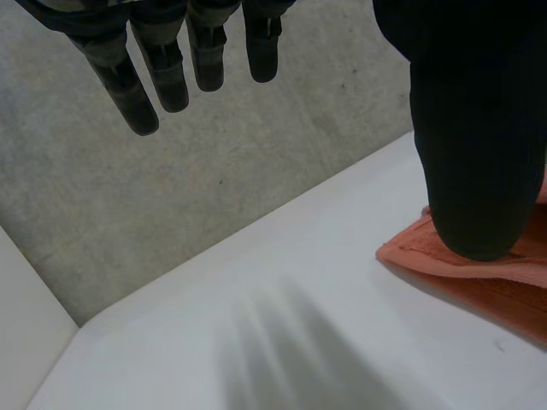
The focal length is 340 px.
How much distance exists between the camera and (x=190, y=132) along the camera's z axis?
2.036 ft

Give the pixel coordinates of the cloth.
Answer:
[504,283]

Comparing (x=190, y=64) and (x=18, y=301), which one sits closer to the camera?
(x=18, y=301)

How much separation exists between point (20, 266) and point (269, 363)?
1.664 ft

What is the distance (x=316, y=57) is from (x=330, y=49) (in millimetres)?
34

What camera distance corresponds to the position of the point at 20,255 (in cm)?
56.1

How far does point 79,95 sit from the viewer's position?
0.570 metres

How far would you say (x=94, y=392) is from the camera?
345 mm

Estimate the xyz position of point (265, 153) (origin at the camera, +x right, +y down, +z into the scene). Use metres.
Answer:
(-0.017, -0.107, 0.660)

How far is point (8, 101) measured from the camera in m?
0.547

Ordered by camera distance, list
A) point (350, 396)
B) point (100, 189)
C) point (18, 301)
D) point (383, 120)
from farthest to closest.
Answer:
point (383, 120) → point (100, 189) → point (18, 301) → point (350, 396)

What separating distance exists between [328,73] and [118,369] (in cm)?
60.8

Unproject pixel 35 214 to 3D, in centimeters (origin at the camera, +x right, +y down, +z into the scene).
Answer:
(-41.6, 1.2, 57.9)

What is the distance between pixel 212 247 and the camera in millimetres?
655

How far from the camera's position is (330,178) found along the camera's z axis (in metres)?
0.698

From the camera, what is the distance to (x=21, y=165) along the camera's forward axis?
1.850ft

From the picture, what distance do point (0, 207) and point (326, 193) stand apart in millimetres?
561
